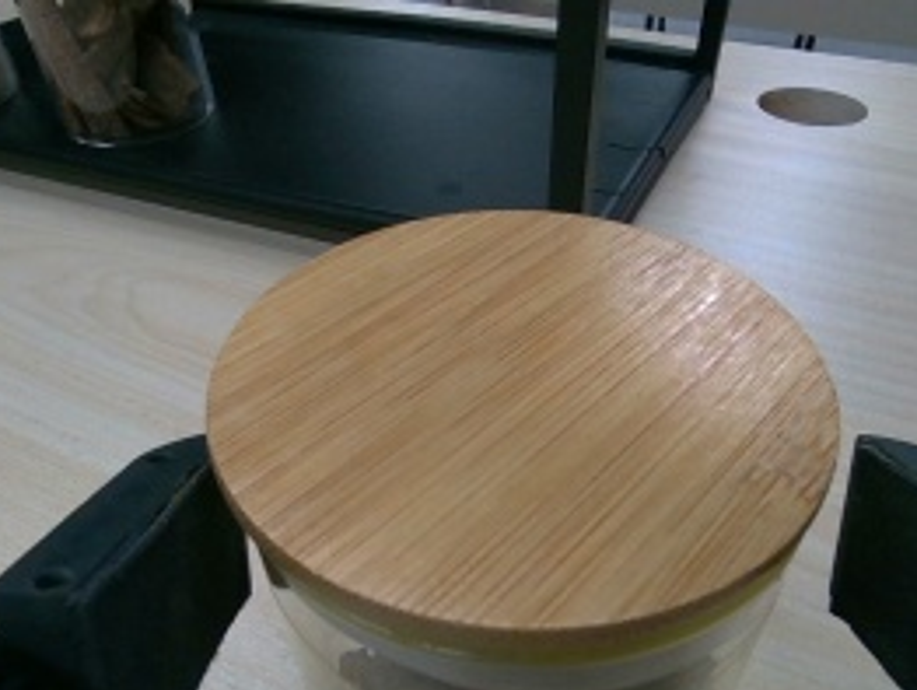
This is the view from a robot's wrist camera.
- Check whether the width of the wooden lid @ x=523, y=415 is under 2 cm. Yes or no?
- No
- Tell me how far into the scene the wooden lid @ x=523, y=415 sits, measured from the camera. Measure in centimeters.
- 7.8 cm
